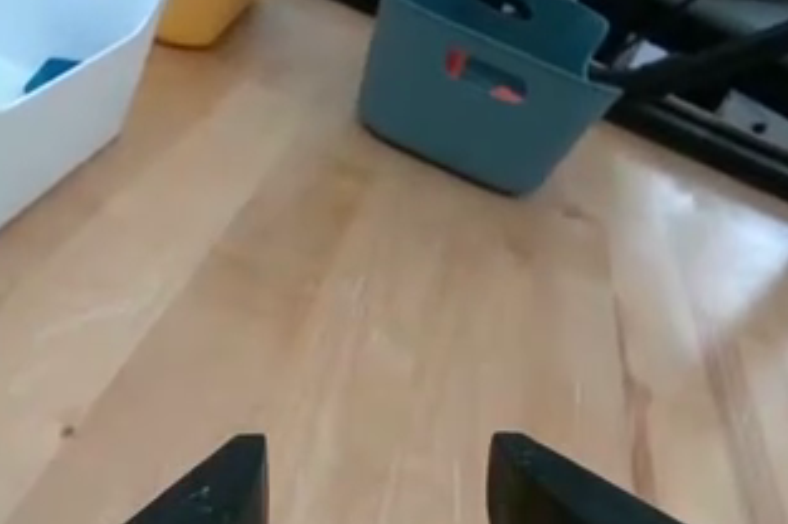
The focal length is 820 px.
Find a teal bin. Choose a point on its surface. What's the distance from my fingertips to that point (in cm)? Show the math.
Where the fingertips would meet: at (371, 483), depth ~ 11.0 cm
Teal bin: at (482, 96), depth ~ 43.7 cm
Forward = object depth - fingertip depth = 43.7 - 11.0 = 32.7 cm
Right of the fingertips ~ 9.0 cm
Down from the fingertips ~ -15.0 cm
Total distance = sqrt(forward**2 + right**2 + down**2) = sqrt(32.7**2 + 9.0**2 + (-15.0)**2) = 37.1 cm
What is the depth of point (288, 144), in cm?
43.2
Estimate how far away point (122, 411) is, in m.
0.250
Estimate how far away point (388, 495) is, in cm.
26.1
